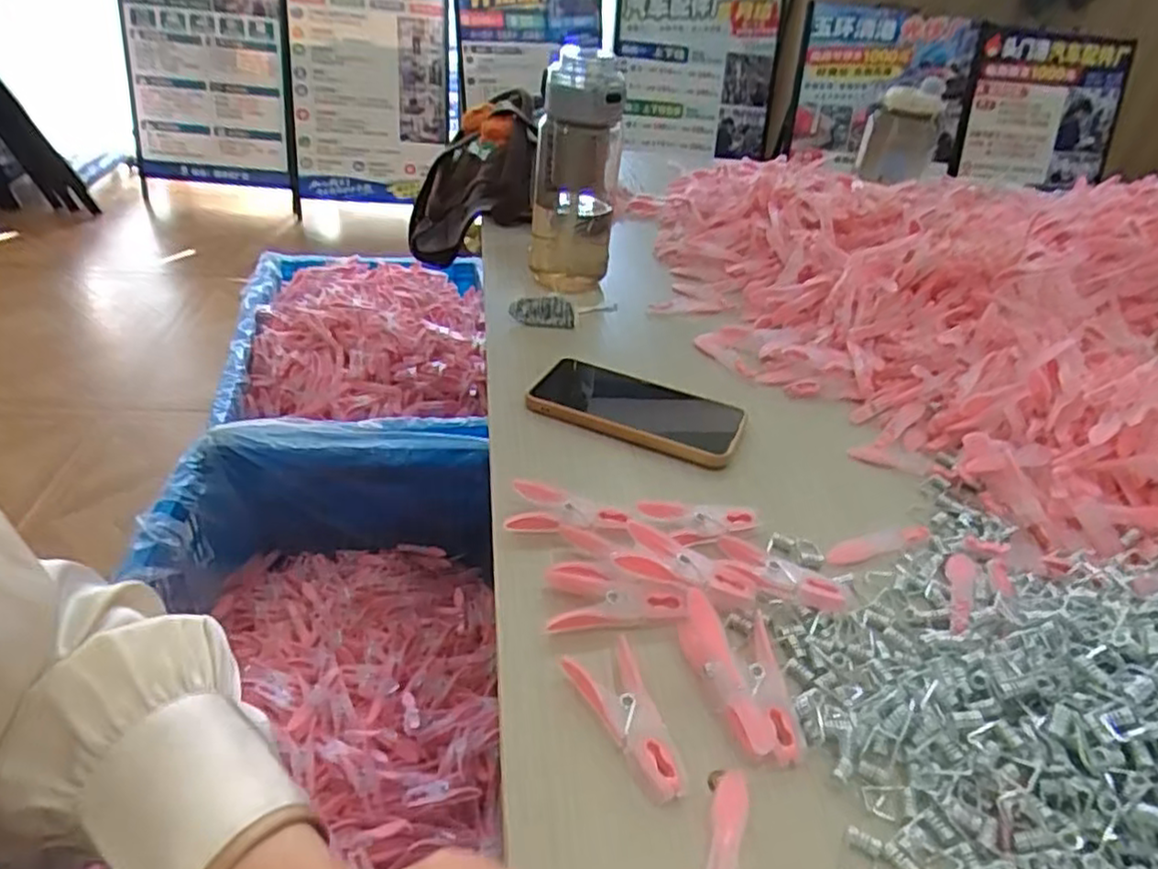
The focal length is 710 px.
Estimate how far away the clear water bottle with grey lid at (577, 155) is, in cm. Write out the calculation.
Endpoints: (591, 49), (565, 294)
Real size ~ 23.6 cm
Apparent size = sqrt((591 - 565)**2 + (294 - 49)**2) = 246 px
Depth = focal length * real size / apparent size = 710 * 23.6 / 246 = 68.1 cm
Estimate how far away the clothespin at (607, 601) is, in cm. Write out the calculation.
Endpoints: (552, 589), (680, 590)
Real size ~ 6.8 cm
Apparent size = sqrt((680 - 552)**2 + (590 - 589)**2) = 128 px
Depth = focal length * real size / apparent size = 710 * 6.8 / 128 = 37.7 cm
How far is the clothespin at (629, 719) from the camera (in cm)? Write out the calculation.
Endpoints: (615, 646), (682, 796)
Real size ~ 7.5 cm
Apparent size = sqrt((682 - 615)**2 + (796 - 646)**2) = 164 px
Depth = focal length * real size / apparent size = 710 * 7.5 / 164 = 32.5 cm
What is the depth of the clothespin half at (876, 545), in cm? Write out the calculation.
Endpoints: (825, 559), (928, 532)
Real size ~ 6.7 cm
Apparent size = sqrt((928 - 825)**2 + (559 - 532)**2) = 106 px
Depth = focal length * real size / apparent size = 710 * 6.7 / 106 = 44.9 cm
